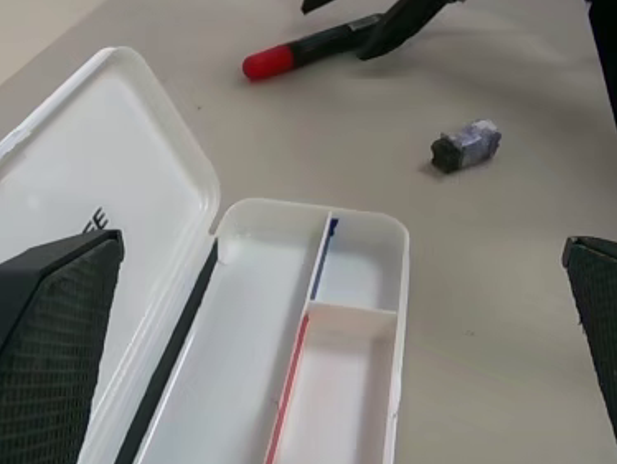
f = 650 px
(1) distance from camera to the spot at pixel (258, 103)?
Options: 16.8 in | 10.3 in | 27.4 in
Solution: 16.8 in
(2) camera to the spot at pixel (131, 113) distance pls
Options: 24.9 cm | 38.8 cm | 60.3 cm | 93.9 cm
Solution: 24.9 cm
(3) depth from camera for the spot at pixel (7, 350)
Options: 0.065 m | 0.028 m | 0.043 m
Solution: 0.065 m
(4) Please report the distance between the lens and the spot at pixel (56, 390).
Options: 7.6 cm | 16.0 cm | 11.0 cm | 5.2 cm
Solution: 7.6 cm
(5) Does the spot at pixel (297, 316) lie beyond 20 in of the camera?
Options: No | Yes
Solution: No
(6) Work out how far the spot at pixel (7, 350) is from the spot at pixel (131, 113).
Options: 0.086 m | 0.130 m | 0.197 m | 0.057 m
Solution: 0.197 m
